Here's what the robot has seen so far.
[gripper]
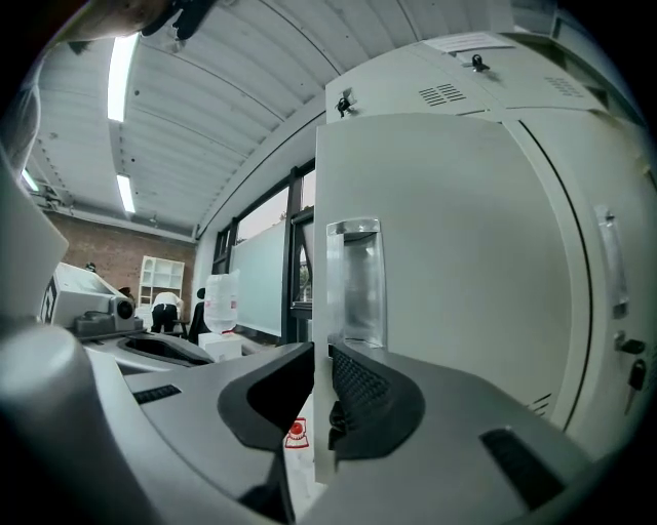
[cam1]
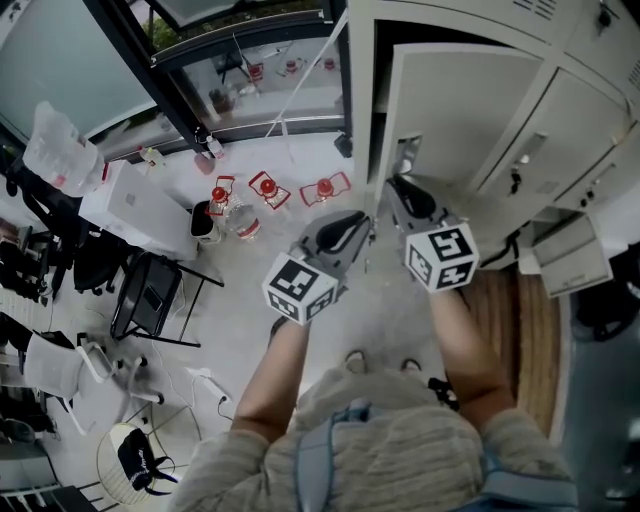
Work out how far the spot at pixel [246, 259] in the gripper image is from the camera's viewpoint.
2.07 m
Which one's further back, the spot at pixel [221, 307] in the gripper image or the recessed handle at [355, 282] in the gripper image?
the spot at pixel [221, 307] in the gripper image
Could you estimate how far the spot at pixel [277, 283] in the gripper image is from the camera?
1.59 m
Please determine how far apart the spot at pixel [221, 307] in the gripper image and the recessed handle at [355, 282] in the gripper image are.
1.31 m
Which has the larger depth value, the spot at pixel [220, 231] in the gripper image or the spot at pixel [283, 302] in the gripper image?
the spot at pixel [220, 231] in the gripper image
